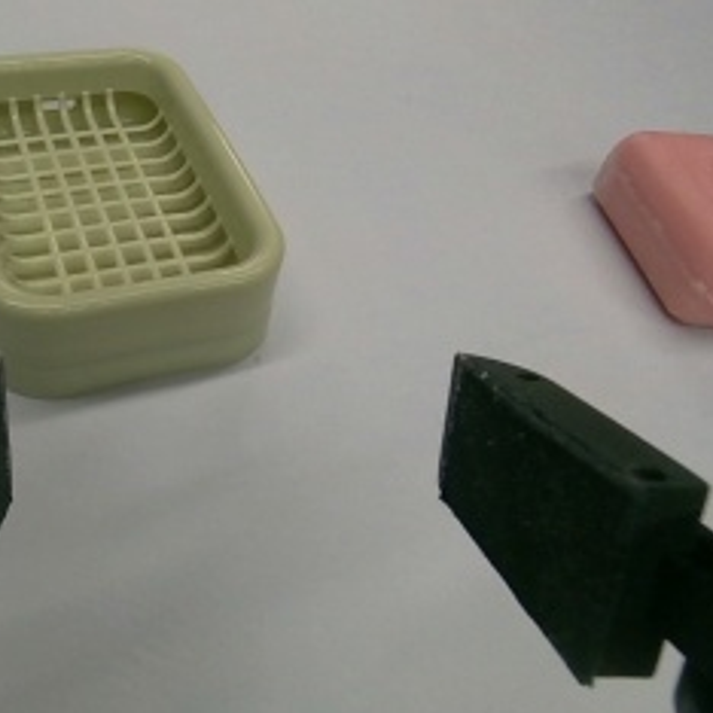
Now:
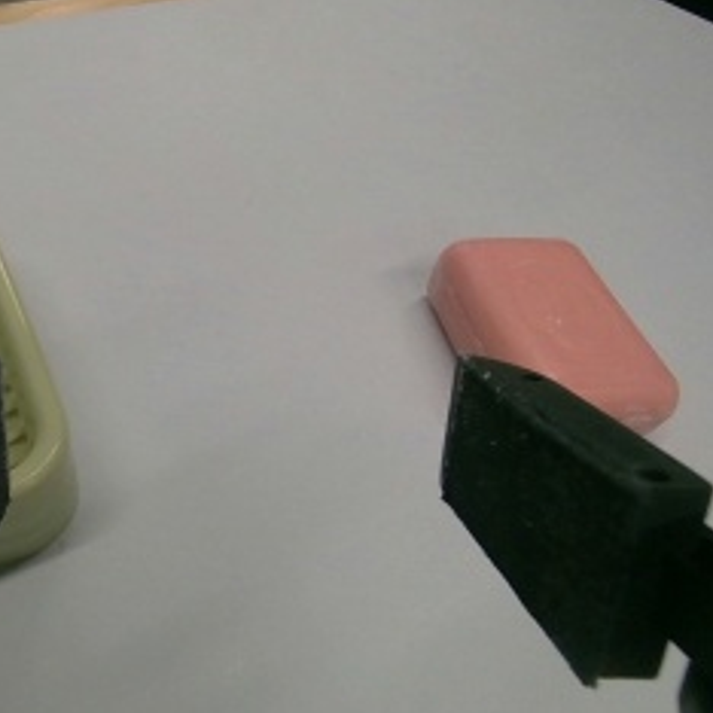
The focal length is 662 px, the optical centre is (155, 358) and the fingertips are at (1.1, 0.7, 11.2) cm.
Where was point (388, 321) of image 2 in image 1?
[553, 209]
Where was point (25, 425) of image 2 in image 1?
[236, 242]
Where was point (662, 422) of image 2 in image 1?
out of view
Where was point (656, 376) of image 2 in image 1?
out of view
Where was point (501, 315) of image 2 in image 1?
[686, 195]
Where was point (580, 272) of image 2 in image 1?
out of view
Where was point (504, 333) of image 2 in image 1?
[689, 211]
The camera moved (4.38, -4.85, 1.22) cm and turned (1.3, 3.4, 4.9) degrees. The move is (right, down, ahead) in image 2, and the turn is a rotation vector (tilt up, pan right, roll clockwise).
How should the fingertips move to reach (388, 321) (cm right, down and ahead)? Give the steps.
Same point in image 1: (553, 209)
Lens distortion: small
Corrected for the turn = (553, 209) rotated by (-1.3, -3.4, -4.9) degrees = (487, 199)
Shift in y = 199 - 321 = -122 px
Pixels from centre = 199 - 358 = -159 px
Depth = (focal length * move down - pixels from centre * move ahead) / shift = (662 * (-4.85) - (-159) * 1.22) / (-122) = (-3210.7 - (-193.98)) / (-122) = -3016.72 / (-122) = 24.7 cm
Right of the camera = (x - centre x) * depth / focal length = (388 - 155) * 24.7 / 662 = 8.7 cm
Down from the camera = (y - centre y) * depth / focal length = (321 - 358) * 24.7 / 662 = -1.4 cm
Offset = (right, down, depth) - fingertips = (8.7, -1.4, 24.7) - (1.1, 0.7, 11.2) = (7.6, -2.1, 13.5) cm
If I closed now, would that point be between the fingertips? no
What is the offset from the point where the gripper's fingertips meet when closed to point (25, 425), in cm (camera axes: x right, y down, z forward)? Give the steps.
Same point in image 1: (236, 242)
Lens distortion: small
Corrected for the turn = (236, 242) rotated by (-1.3, -3.4, -4.9) degrees = (187, 253)
Shift in y = 253 - 425 = -172 px
Pixels from centre = 253 - 358 = -105 px
Depth = (focal length * move down - pixels from centre * move ahead) / shift = (662 * (-4.85) - (-105) * 1.22) / (-172) = (-3210.7 - (-128.1)) / (-172) = -3082.6 / (-172) = 17.9 cm
Right of the camera = (x - centre x) * depth / focal length = (25 - 155) * 17.9 / 662 = -3.5 cm
Down from the camera = (y - centre y) * depth / focal length = (425 - 358) * 17.9 / 662 = 1.8 cm
Offset = (right, down, depth) - fingertips = (-3.5, 1.8, 17.9) - (1.1, 0.7, 11.2) = (-4.6, 1.1, 6.7) cm
If I closed now, would that point be between the fingertips? no
